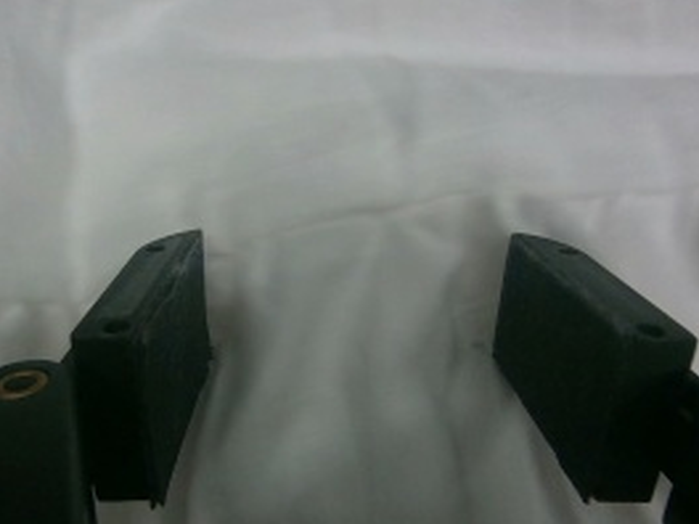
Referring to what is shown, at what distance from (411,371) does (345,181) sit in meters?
0.041

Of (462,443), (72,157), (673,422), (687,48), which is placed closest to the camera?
(673,422)

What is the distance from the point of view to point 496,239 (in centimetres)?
11.1

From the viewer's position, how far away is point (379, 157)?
0.120m

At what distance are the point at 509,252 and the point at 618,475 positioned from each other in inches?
1.47

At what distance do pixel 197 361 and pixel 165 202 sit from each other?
4.1cm

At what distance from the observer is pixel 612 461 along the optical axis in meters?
0.075

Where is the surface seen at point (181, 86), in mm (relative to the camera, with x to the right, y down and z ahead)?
(-40, -41, 132)

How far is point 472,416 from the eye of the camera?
0.316 ft

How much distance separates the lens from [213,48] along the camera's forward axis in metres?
0.138

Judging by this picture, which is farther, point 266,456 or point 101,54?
point 101,54

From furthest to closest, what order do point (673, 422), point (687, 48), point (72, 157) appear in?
point (687, 48)
point (72, 157)
point (673, 422)

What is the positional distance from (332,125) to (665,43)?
88 millimetres

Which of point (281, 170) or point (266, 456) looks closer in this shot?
point (266, 456)

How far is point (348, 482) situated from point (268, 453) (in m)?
0.013

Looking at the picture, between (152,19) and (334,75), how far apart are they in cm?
5.0

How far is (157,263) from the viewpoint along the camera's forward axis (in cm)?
8.6

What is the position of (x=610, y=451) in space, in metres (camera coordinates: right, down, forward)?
(0.033, 0.024, 0.075)

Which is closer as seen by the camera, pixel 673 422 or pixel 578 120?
pixel 673 422

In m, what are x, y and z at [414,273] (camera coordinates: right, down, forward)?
(0.012, 0.002, 0.106)

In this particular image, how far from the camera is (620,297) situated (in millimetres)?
80

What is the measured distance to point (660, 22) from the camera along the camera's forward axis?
0.153m

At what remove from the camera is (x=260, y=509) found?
0.290 feet
